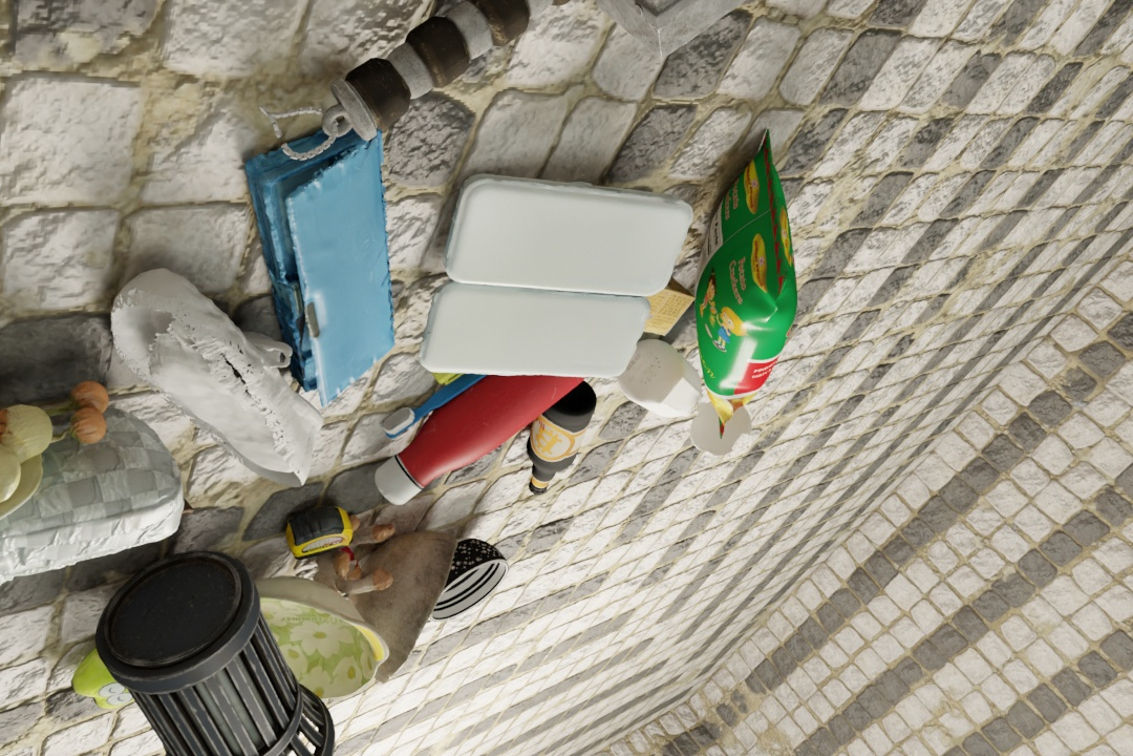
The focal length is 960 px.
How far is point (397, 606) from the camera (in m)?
1.040
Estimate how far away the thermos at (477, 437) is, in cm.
94.1
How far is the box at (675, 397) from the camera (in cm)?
110.3
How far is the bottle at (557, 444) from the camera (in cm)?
110.4
